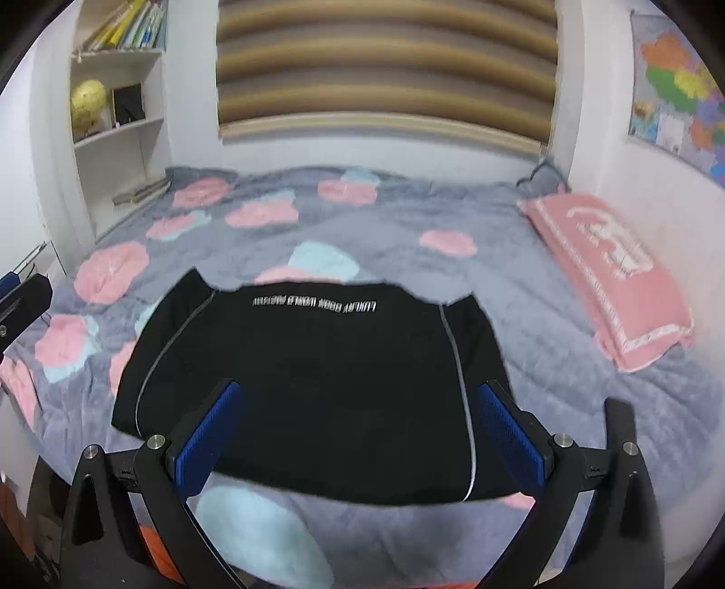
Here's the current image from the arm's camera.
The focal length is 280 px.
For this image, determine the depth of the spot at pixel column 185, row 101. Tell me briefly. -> About 74.5cm from the camera.
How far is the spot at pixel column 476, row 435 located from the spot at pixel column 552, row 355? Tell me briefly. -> ~24.0cm
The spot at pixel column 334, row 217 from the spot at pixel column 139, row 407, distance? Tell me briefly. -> approx 67.2cm
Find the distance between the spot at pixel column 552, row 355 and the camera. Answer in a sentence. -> The depth is 40.1cm.
